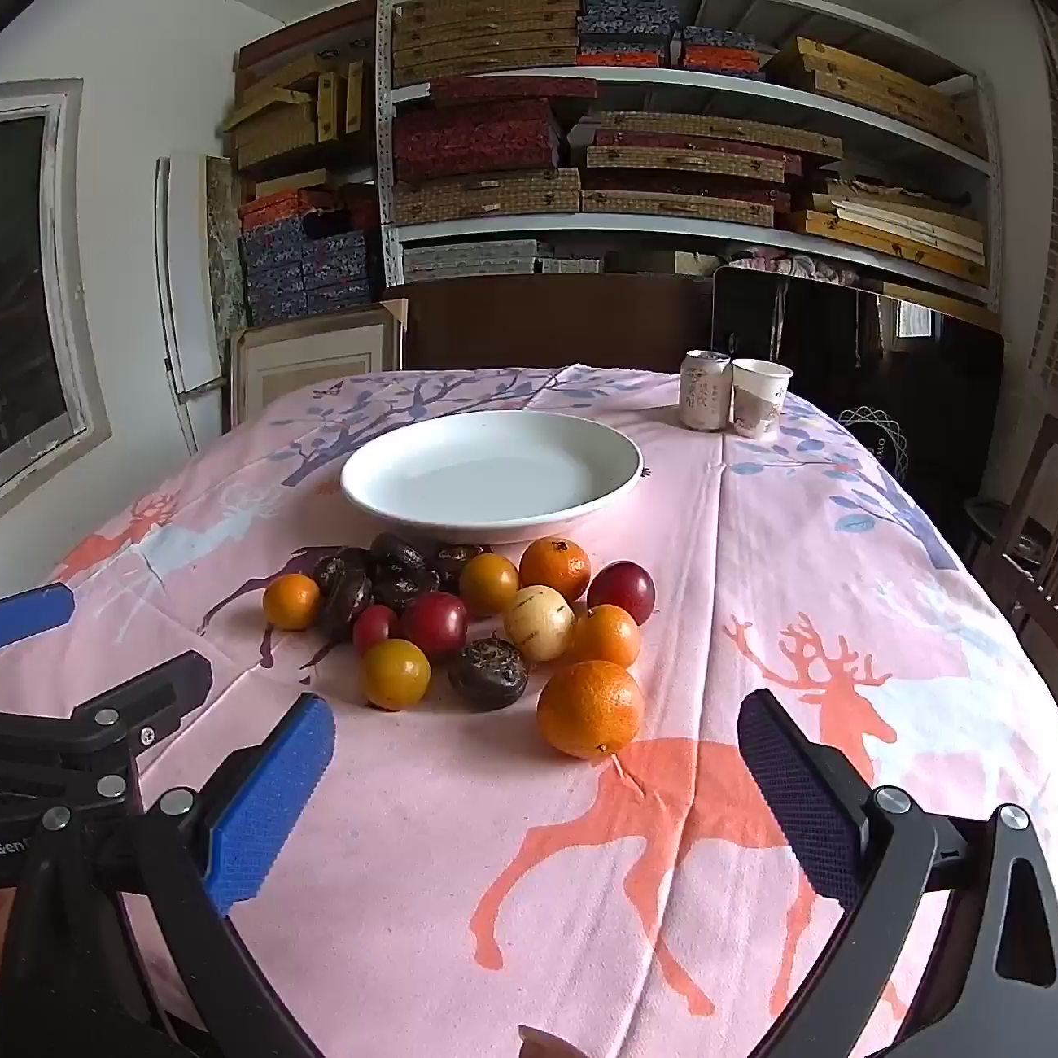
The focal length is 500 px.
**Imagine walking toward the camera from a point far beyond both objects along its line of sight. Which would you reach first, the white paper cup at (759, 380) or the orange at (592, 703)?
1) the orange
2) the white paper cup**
2

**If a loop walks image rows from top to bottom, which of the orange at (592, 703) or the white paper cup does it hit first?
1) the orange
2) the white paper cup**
2

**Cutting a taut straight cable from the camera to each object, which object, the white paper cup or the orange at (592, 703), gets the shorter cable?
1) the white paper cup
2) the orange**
2

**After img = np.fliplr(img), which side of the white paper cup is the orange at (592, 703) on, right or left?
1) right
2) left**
1

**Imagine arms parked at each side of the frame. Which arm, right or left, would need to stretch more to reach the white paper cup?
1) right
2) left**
2

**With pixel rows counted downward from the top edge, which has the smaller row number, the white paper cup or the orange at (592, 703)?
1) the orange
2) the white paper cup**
2

